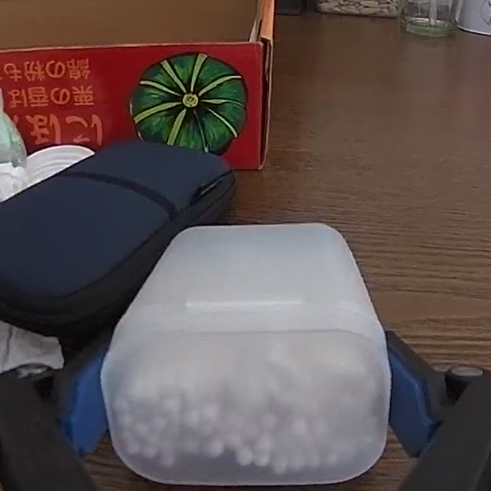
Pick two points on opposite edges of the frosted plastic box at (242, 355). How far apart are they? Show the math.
Real span ≈ 5.4 cm
Opposite edges: (106, 358), (387, 352)
Apparent span = √((387 - 106)² + (358 - 352)²) = 281 px
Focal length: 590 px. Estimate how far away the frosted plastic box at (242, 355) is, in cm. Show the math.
Depth = focal length · real span / apparent span = 590 · 5.4 / 281 = 11.3 cm
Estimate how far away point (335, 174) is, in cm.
30.8
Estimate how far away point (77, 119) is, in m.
0.291
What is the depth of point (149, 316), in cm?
11.3
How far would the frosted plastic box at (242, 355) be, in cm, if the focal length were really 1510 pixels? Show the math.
Depth = focal length · real span / apparent span = 1510 · 5.4 / 281 = 29.0 cm
